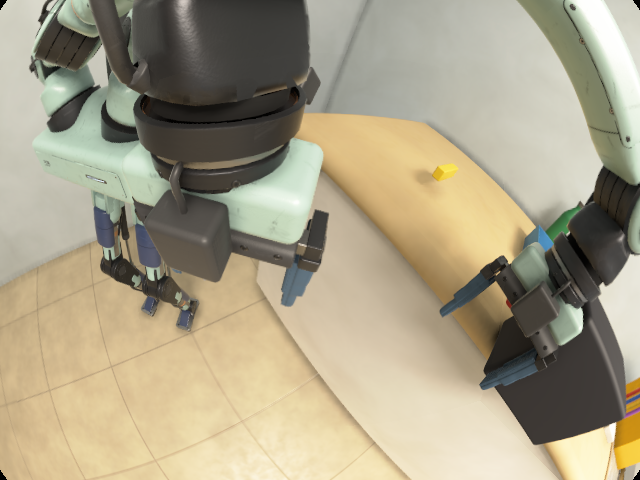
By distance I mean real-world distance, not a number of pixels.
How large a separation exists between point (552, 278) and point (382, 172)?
363 millimetres

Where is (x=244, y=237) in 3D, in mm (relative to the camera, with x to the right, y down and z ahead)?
(-35, -1, 108)

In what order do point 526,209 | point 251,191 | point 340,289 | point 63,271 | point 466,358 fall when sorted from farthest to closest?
point 63,271, point 526,209, point 340,289, point 466,358, point 251,191

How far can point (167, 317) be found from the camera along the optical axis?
903mm

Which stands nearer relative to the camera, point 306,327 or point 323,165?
point 323,165

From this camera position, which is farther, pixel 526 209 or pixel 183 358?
pixel 183 358

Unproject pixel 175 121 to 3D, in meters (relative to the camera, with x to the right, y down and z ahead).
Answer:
(-0.048, -0.039, 0.062)

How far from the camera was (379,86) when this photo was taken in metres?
1.047

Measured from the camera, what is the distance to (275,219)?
0.306 feet

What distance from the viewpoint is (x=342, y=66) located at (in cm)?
115.9

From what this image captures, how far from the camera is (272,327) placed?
3.445 feet

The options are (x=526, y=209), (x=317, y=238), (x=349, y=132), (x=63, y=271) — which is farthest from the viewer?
(x=63, y=271)

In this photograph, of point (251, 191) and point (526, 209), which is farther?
point (526, 209)

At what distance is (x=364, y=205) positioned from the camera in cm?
40.8

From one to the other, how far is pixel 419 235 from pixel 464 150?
0.787 meters

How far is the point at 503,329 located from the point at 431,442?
1.794 ft

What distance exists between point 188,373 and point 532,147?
5.495 feet

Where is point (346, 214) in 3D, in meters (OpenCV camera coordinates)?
(0.056, -0.054, 0.495)

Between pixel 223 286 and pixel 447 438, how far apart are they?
111.9 centimetres

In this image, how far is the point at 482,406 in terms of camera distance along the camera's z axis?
0.333m

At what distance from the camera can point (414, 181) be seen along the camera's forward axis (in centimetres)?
46.6

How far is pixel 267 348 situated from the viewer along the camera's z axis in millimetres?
979

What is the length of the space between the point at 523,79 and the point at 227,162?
110.4cm
